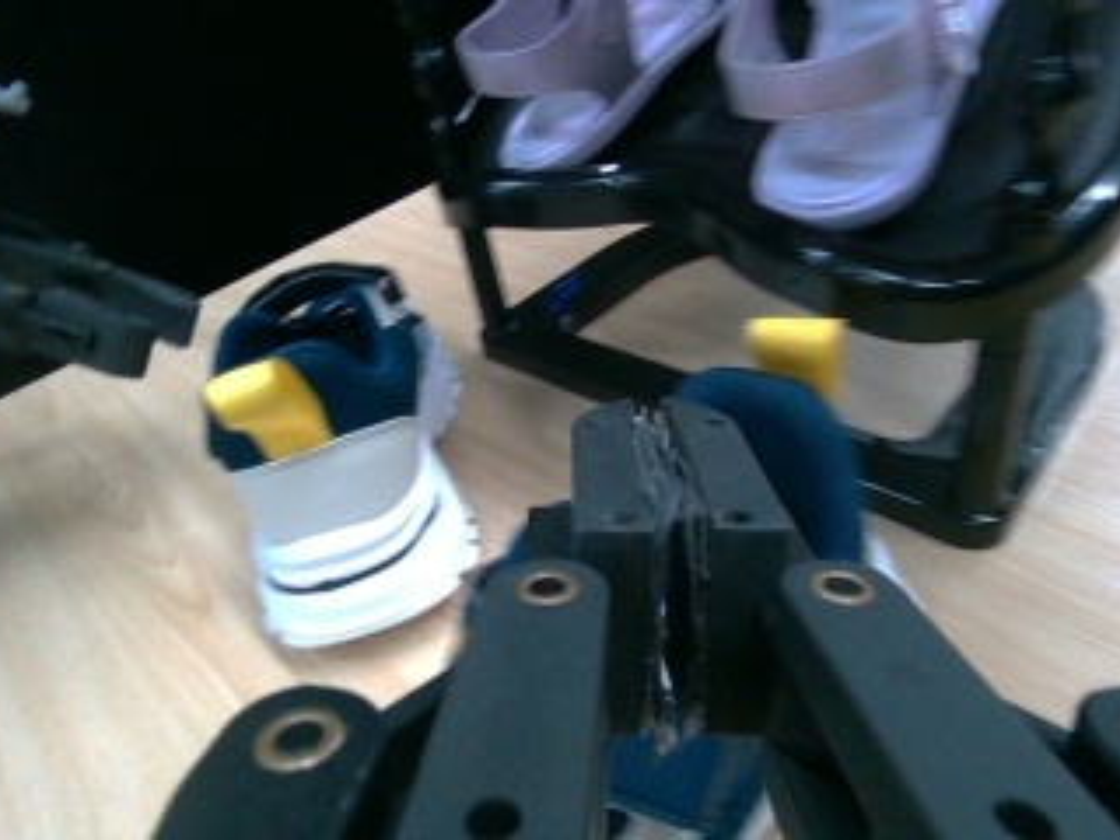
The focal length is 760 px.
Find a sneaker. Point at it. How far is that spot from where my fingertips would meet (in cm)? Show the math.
Where the fingertips would meet: at (642, 463), depth ~ 11.2 cm
Sneaker: at (334, 386), depth ~ 25.6 cm
Forward = object depth - fingertip depth = 25.6 - 11.2 = 14.4 cm
Right of the fingertips ~ -9.2 cm
Down from the fingertips ~ -1.7 cm
Distance = sqrt(forward**2 + right**2 + down**2) = sqrt(14.4**2 + (-9.2)**2 + (-1.7)**2) = 17.2 cm
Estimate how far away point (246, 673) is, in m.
0.273
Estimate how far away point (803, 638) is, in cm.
6.3
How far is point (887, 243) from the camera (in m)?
0.222
